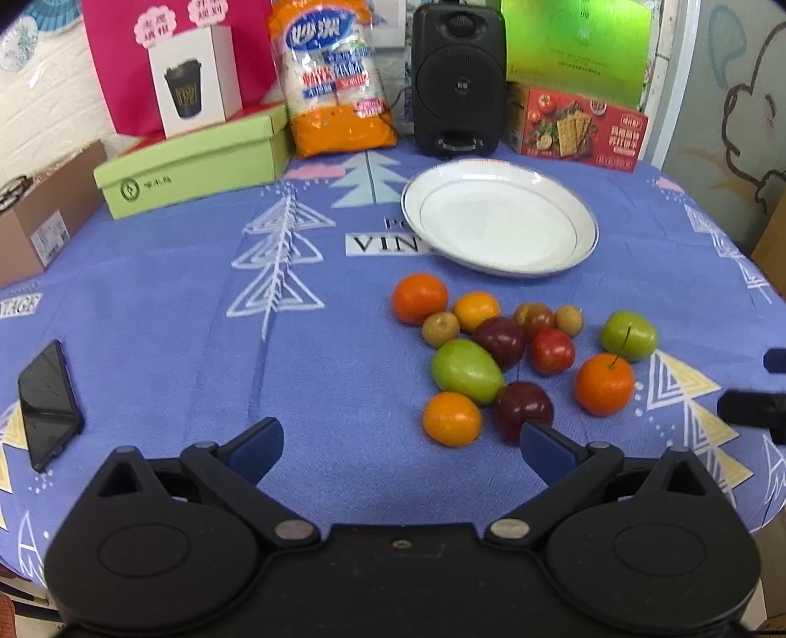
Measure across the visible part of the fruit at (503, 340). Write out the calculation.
True size ≈ 3.4 cm
Edge pixels: (484, 321), (521, 358)
Size in the image = √((521 − 484)² + (358 − 321)²) = 52 px
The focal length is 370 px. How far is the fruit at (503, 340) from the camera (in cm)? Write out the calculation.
Depth = focal length × true size / size in the image = 370 × 3.4 / 52 = 24.2 cm
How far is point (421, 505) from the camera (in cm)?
17.9
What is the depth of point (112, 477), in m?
0.07
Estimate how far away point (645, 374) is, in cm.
22.9
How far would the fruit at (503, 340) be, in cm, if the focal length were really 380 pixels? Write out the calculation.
Depth = focal length × true size / size in the image = 380 × 3.4 / 52 = 24.8 cm
